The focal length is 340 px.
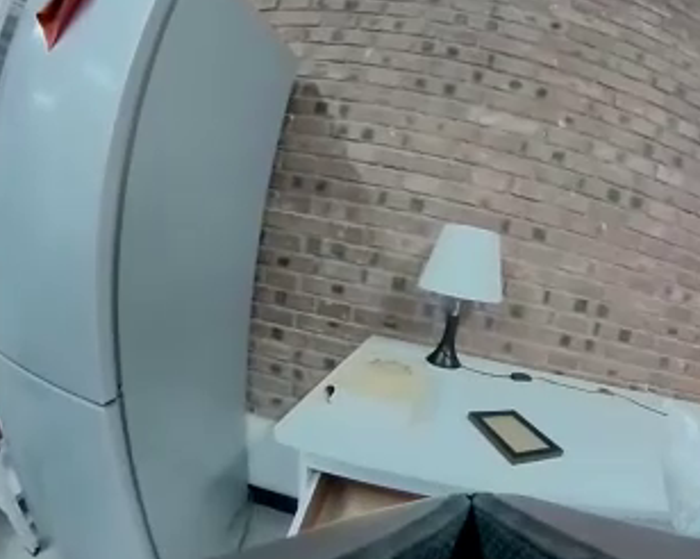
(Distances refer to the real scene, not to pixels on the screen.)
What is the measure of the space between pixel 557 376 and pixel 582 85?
900mm

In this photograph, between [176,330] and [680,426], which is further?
[176,330]

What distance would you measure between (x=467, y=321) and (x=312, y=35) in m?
1.020

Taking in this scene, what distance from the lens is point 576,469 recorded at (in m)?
0.417

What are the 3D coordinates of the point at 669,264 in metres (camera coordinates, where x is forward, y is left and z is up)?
(0.769, -0.964, 0.085)

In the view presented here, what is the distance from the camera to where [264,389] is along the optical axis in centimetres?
117.1

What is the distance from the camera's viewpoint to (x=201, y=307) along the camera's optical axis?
0.851m

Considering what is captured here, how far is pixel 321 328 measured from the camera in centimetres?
109.4

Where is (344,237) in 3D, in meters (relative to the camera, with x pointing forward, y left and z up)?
(1.051, 0.018, 0.124)

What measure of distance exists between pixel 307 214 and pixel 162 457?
2.459 feet

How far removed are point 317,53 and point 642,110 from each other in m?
1.010

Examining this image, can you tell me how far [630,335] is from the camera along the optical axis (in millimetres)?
820

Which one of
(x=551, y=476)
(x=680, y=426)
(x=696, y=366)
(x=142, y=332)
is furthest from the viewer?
(x=696, y=366)

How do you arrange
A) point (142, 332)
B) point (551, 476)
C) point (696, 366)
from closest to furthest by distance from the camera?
point (551, 476) < point (142, 332) < point (696, 366)

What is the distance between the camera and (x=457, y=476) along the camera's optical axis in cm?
41.1

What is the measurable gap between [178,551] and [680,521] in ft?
3.647

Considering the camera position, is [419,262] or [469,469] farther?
[419,262]

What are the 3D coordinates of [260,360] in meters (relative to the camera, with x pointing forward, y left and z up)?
(1.164, 0.305, -0.261)

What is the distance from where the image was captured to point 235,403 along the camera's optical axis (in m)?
1.058

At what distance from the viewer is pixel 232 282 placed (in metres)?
0.968

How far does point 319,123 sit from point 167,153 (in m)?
0.521

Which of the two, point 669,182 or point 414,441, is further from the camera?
point 669,182

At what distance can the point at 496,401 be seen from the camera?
664mm
